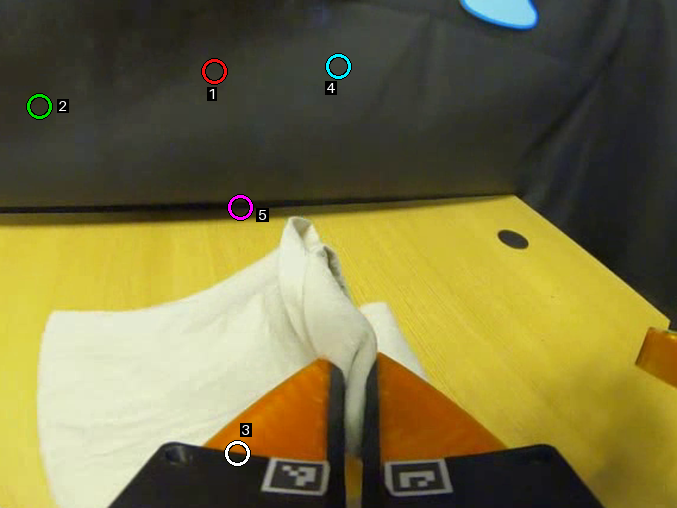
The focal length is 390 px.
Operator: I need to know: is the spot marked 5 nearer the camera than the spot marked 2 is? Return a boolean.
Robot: False
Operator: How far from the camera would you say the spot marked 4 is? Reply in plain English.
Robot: 35.3cm, roughly.
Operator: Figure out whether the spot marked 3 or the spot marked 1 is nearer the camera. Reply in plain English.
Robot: The spot marked 3 is nearer.
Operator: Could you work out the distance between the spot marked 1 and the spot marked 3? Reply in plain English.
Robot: Approximately 35.9cm.
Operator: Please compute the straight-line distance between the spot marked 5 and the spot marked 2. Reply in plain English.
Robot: Around 28.7cm.
